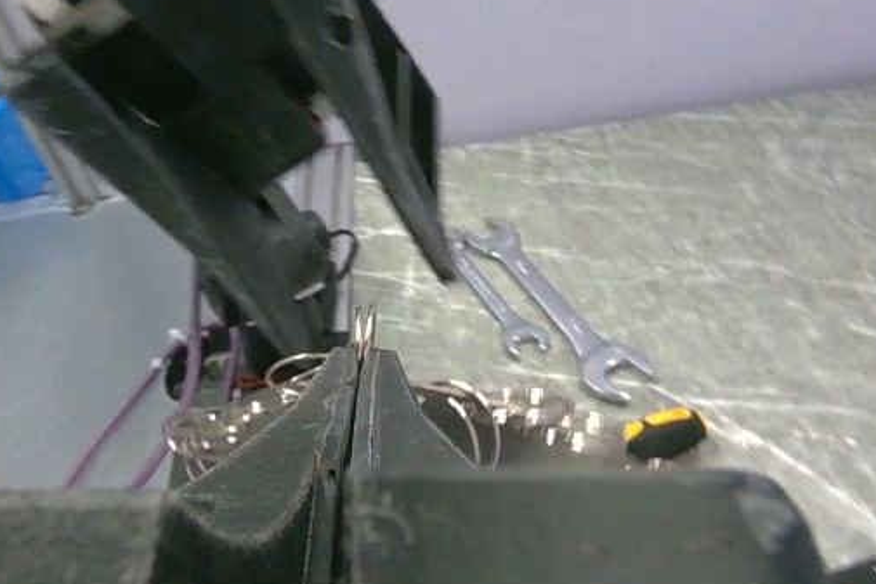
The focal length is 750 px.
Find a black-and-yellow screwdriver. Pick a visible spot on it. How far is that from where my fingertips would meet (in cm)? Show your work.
Where the fingertips would meet: pixel (366, 368), depth: about 14.9 cm
Black-and-yellow screwdriver: pixel (661, 430), depth: about 46.5 cm
Ahead = object depth - fingertip depth = 46.5 - 14.9 = 31.6 cm
Right of the fingertips: about 17.1 cm
Down from the fingertips: about 7.9 cm
Distance = sqrt(ahead^2 + right^2 + down^2) = sqrt(31.6^2 + 17.1^2 + 7.9^2) = 36.8 cm
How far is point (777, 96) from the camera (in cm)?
78.6
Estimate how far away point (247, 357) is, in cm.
58.2
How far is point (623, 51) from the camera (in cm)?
74.8
